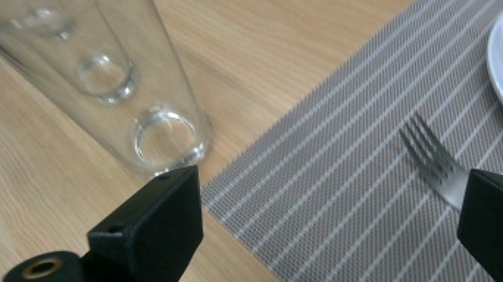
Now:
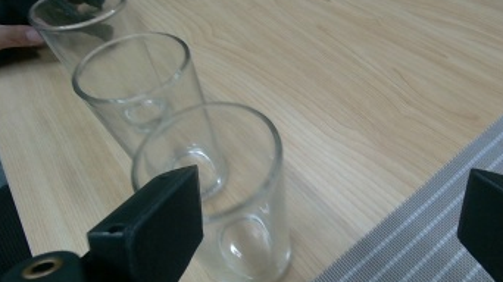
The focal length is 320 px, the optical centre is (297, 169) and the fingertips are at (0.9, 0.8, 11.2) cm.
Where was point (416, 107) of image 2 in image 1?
out of view
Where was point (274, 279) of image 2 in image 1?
[193, 163]
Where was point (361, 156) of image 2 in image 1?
[282, 43]
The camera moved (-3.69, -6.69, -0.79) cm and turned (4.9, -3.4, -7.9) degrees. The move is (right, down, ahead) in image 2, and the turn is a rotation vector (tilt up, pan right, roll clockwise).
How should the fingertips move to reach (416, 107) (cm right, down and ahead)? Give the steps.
Same point in image 1: out of view, so can't triangulate
Depth by eye ≈ 30.0 cm
Right of the camera = (x - centre x) * depth / focal length = (416 - 297) * 30.0 / 320 = 11.2 cm
Down from the camera = (y - centre y) * depth / focal length = (107 - 169) * 30.0 / 320 = -5.8 cm
Offset = (right, down, depth) - fingertips = (11.2, -5.8, 30.0) - (0.9, 0.8, 11.2) = (10.3, -6.6, 18.8) cm
Would the fingertips close on that exact spot? no
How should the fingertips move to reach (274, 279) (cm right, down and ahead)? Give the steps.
Same point in image 1: (193, 163)
Lens distortion: small
Corrected for the turn = (193, 163) rotated by (-4.9, 3.4, 7.9) degrees = (213, 177)
Disparity in y = 177 - 279 = -102 px
Pixels from centre = 177 - 169 = 8 px
Depth = (focal length * move down - pixels from centre * move ahead) / disparity = (320 * (-6.69) - 8 * (-0.79)) / (-102) = (-2140.8 - (-6.32)) / (-102) = -2134.48 / (-102) = 20.9 cm
Right of the camera = (x - centre x) * depth / focal length = (274 - 297) * 20.9 / 320 = -1.5 cm
Down from the camera = (y - centre y) * depth / focal length = (279 - 169) * 20.9 / 320 = 7.2 cm
Offset = (right, down, depth) - fingertips = (-1.5, 7.2, 20.9) - (0.9, 0.8, 11.2) = (-2.4, 6.4, 9.7) cm
Would the fingertips close on that exact spot? no
